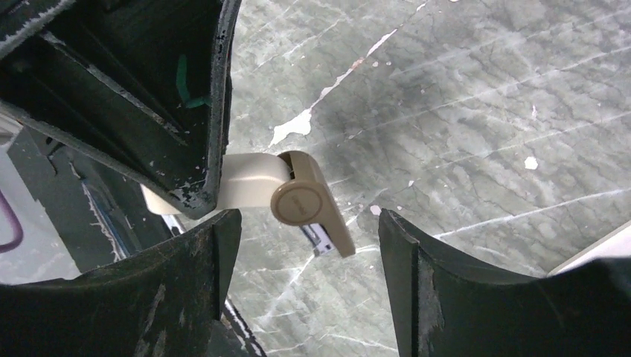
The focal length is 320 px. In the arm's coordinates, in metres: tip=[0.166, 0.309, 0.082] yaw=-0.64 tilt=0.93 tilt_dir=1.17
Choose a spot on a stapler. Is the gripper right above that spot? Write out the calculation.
Stapler: at (272, 181)
Where the gripper would land: (308, 217)
Gap right in the picture ≈ -0.010 m
Gap up in the picture ≈ 0.016 m
Picture right, in the arm's axes = (cos(yaw), sin(yaw)) = (cos(-0.64), sin(-0.64)) = (0.802, -0.597)
Picture up, in the arm's axes = (-sin(yaw), cos(yaw)) = (0.597, 0.802)
Move = gap right * picture right + gap up * picture up = -0.010 * (0.802, -0.597) + 0.016 * (0.597, 0.802) = (0.002, 0.019) m
Goal = tip + move = (0.166, 0.309) + (0.002, 0.019) = (0.168, 0.328) m
Distance to move = sqrt(0.002^2 + 0.019^2) = 0.019 m
Lined up (within 0.02 m)? 0.019 < 0.02, so yes
